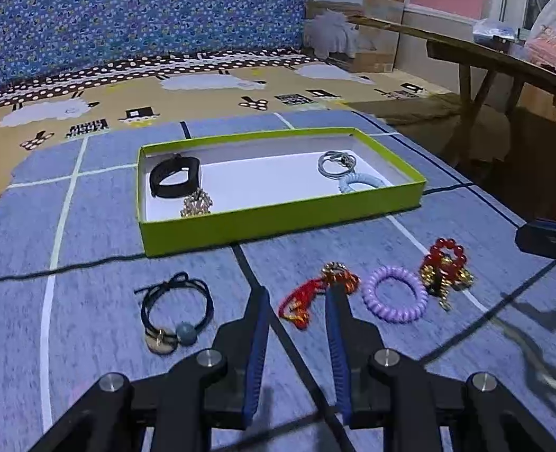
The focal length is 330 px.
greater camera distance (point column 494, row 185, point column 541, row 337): Point column 494, row 185
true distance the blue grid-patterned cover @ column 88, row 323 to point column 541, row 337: 33.9 cm
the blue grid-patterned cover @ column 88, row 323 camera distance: 18.7 cm
